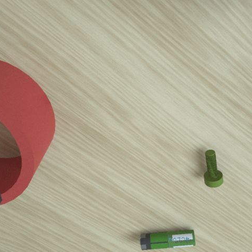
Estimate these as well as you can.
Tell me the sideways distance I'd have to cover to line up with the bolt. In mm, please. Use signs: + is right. 49
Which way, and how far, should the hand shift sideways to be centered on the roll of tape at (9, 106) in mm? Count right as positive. -81
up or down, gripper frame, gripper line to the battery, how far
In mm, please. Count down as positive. 146
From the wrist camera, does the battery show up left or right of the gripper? right
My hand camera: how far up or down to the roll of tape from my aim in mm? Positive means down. -3
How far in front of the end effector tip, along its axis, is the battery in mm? 108
